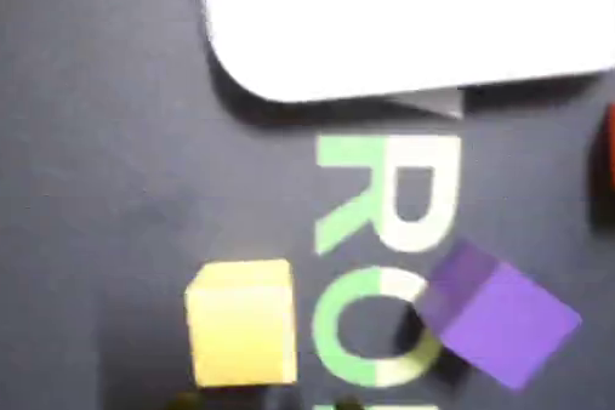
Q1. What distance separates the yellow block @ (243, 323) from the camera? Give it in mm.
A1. 115

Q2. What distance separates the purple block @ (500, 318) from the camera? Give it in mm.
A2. 117

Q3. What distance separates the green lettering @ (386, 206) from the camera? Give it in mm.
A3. 141

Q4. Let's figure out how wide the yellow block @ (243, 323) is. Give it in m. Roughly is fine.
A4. 0.03

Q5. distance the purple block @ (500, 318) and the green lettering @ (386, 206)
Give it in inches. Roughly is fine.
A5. 2

